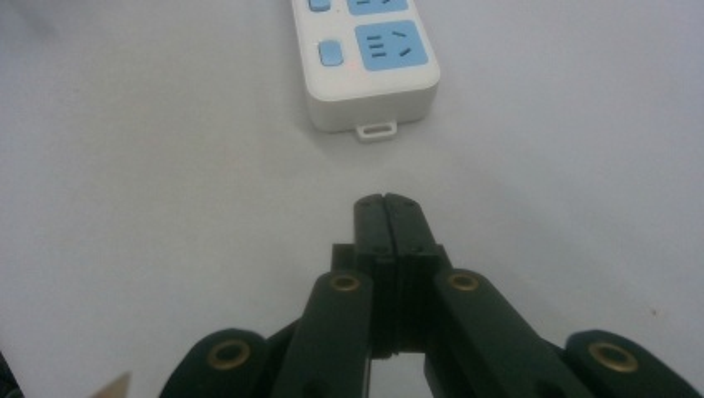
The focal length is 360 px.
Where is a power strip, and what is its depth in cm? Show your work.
Location: (367, 57)
Endpoints: (304, 74), (434, 56)
Span in the image = √((434 − 304)² + (74 − 56)²) = 131 px
Real span ≈ 6.9 cm
Distance = focal length × real span / span in the image = 360 × 6.9 / 131 = 19.0 cm
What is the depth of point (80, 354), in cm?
15.3
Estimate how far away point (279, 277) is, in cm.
16.8
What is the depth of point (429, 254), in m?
0.082
